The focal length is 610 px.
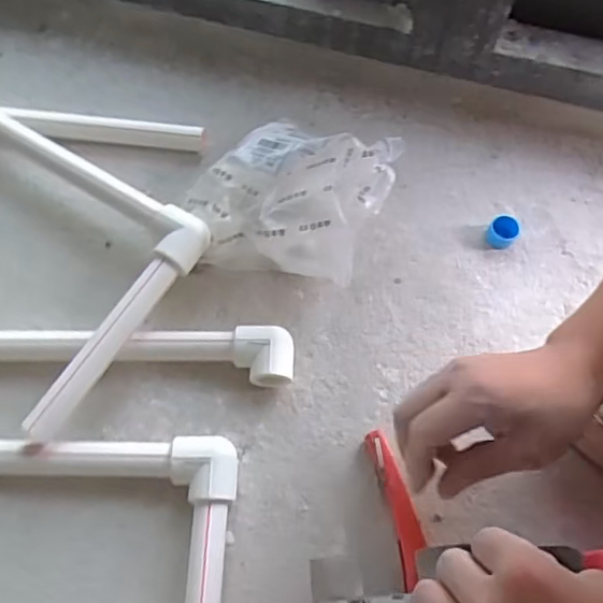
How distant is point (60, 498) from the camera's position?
0.50 metres

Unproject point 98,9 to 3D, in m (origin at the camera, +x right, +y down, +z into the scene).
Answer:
(-0.236, -0.341, 0.694)

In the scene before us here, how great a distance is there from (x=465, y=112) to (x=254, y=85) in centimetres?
24.3

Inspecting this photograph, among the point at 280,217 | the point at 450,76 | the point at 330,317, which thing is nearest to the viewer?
the point at 280,217

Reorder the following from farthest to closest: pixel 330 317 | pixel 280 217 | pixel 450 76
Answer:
pixel 450 76 > pixel 330 317 > pixel 280 217

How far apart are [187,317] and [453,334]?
0.804ft

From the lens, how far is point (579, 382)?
0.40m

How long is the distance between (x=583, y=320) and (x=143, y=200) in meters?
0.38

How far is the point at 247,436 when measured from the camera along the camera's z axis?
521 millimetres

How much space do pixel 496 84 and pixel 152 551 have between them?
0.56 m

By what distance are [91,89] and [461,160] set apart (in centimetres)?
42.5

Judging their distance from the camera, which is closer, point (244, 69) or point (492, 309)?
point (492, 309)

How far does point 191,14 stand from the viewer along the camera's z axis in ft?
2.20

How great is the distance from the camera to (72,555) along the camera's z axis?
0.49 metres

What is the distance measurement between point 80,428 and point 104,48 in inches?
17.84

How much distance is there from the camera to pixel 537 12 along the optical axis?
59.6 centimetres

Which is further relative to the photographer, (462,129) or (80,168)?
(462,129)

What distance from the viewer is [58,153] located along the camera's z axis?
57.4cm

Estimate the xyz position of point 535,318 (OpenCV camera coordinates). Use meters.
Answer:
(0.221, 0.015, 0.571)

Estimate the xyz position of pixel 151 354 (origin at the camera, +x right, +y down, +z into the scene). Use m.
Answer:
(-0.129, 0.044, 0.528)

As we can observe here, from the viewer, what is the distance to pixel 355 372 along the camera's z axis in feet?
1.79

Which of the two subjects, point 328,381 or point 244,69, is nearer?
point 328,381

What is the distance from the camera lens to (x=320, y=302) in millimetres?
568
